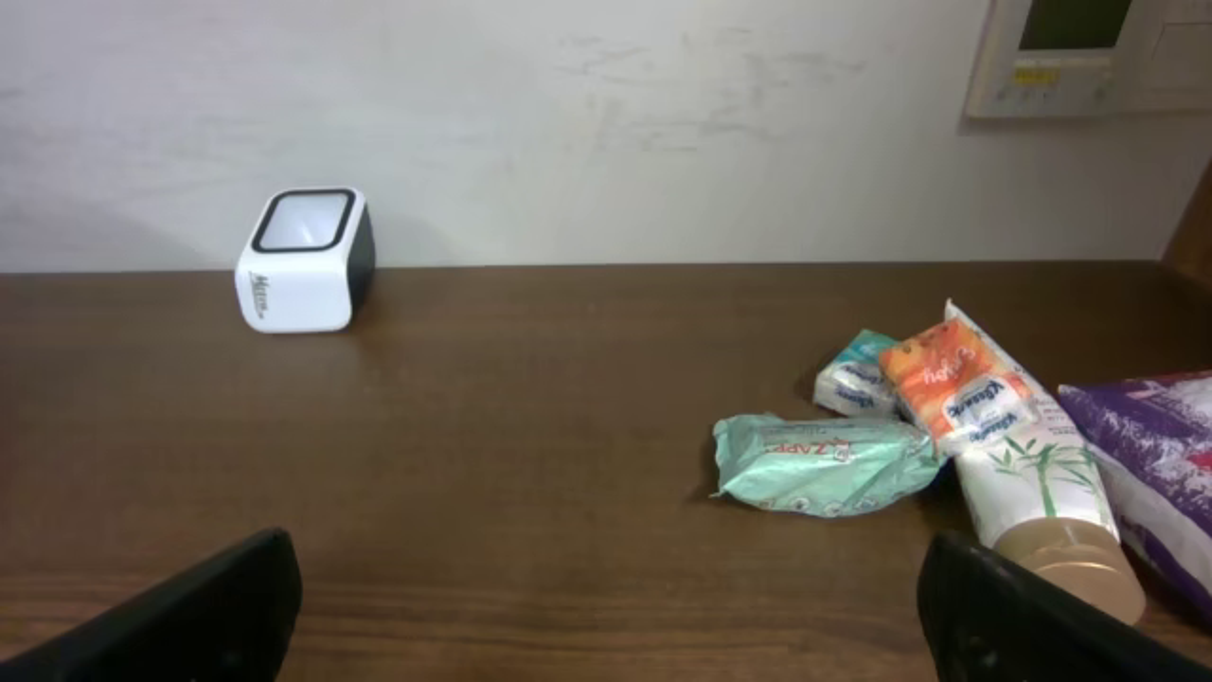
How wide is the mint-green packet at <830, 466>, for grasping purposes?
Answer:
0.049m
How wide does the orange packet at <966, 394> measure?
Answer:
0.052m
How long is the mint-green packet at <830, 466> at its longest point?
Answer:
0.110m
